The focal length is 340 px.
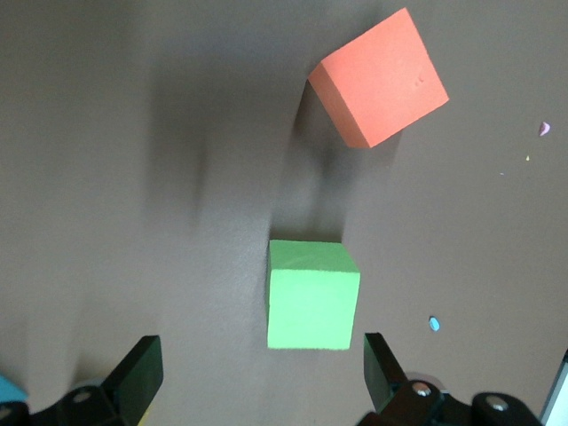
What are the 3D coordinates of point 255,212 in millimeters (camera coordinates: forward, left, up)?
(278, 25, 2)

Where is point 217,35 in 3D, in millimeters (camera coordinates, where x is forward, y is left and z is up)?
(250, 50, 131)

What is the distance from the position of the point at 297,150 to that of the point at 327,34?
89mm

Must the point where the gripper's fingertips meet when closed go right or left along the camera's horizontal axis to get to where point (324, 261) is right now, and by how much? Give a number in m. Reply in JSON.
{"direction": "right", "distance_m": 0.038}

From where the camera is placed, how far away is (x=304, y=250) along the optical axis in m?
0.26

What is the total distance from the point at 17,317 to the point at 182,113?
21.5cm

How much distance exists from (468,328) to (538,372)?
89mm

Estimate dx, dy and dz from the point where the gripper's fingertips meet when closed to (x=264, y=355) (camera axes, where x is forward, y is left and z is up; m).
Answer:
(0.140, 0.009, -0.065)

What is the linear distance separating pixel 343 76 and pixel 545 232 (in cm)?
23.6

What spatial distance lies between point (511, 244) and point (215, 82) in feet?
0.93

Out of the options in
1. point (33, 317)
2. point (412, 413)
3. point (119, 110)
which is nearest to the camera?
point (412, 413)

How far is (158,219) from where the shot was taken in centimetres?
27.3

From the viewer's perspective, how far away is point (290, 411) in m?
0.32

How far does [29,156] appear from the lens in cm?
25.6

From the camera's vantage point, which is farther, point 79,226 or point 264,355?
point 264,355

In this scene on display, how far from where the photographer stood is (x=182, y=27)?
0.25 meters

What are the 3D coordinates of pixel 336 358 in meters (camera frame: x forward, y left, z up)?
(0.309, -0.046, -0.130)

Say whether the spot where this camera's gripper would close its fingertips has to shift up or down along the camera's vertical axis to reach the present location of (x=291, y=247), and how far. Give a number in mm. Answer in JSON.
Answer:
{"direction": "up", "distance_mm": 34}

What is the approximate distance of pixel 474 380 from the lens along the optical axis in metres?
0.32

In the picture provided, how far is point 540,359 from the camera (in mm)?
324

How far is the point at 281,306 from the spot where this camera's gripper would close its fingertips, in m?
0.07

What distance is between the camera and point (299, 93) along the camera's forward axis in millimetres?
263

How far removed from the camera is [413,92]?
0.701 ft

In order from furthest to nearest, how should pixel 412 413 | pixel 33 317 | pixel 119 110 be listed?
pixel 33 317 > pixel 119 110 > pixel 412 413

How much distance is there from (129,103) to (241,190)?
10.5cm

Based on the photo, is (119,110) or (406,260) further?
(406,260)
